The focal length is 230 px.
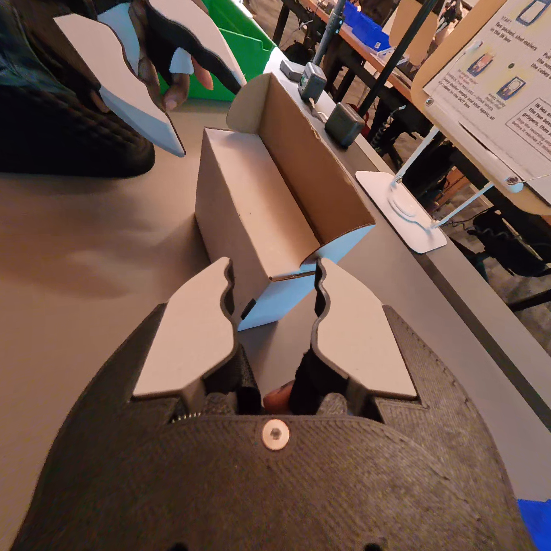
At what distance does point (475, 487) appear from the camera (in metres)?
0.05

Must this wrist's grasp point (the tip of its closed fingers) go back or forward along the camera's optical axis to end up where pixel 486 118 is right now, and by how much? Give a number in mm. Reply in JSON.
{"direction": "forward", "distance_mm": 218}

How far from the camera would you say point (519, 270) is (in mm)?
1494

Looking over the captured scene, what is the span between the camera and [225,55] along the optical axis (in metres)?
0.17

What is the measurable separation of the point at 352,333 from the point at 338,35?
8.547 feet

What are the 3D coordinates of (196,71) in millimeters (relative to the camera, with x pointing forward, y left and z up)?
(200, 69, 177)

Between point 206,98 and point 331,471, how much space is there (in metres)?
0.53

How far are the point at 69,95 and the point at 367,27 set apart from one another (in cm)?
233.2

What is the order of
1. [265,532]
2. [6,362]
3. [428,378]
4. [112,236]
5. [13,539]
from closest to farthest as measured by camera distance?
1. [265,532]
2. [428,378]
3. [13,539]
4. [6,362]
5. [112,236]

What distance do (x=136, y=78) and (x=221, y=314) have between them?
170 millimetres

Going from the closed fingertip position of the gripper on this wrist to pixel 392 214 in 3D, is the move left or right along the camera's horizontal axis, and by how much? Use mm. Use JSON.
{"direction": "right", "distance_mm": 242}

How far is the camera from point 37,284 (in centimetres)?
18.1

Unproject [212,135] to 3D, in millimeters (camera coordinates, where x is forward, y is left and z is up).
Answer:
(191, 52, 115)

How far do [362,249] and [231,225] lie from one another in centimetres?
27.2

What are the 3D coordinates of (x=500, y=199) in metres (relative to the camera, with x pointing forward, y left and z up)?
(1.354, -1.315, 0.446)

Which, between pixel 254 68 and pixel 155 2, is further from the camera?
pixel 254 68

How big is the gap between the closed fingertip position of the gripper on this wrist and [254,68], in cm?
45.2

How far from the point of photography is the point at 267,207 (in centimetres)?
17.2

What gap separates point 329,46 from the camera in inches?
78.77

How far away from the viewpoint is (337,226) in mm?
153

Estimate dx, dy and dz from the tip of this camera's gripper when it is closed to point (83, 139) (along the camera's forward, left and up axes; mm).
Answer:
(98, 201, 134)

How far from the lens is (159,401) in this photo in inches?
2.35

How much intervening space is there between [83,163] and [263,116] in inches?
7.55

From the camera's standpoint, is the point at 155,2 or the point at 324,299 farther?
the point at 155,2

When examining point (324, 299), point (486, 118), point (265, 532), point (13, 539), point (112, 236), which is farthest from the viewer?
point (486, 118)

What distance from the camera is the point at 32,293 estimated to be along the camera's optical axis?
176 millimetres

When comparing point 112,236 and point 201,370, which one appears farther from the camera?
point 112,236
